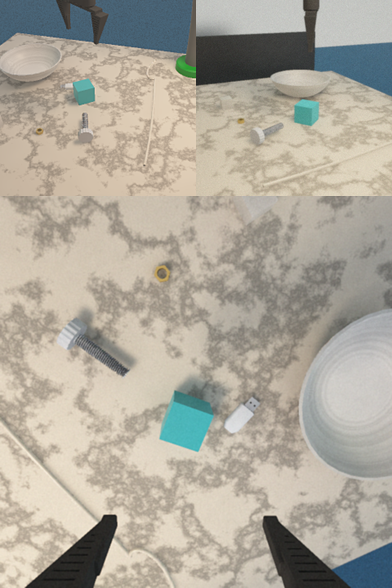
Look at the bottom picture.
<question>Sideways, where's the bolt at pixel x=76, y=337 compared to the fingertips? Use mm. Just the number. Count right as positive.</question>
<answer>-101</answer>
<question>Which one is less far from the gripper tips: the nut at pixel x=162, y=268 or the plug at pixel x=241, y=415?</question>
<answer>plug</answer>
<question>How big is the sideways gap from the hand to the bowl at pixel x=352, y=399, and which way? Use mm. Just the number. Count right as positive.</question>
<answer>+168</answer>
<question>TCP to the block at pixel x=186, y=421, side/vertical/depth components? Use mm. Just the number. Use signs: + is right and up and forward.</question>
<answer>(-4, +14, +115)</answer>
<question>Is the bowl at pixel x=352, y=399 still farther away than 90 mm along the line the tool tip is pointing?</question>
<answer>yes</answer>
<question>Along the approach direction, how far is the bolt at pixel x=76, y=337 past the fingertips? Use mm. Just the number.</question>
<answer>129</answer>
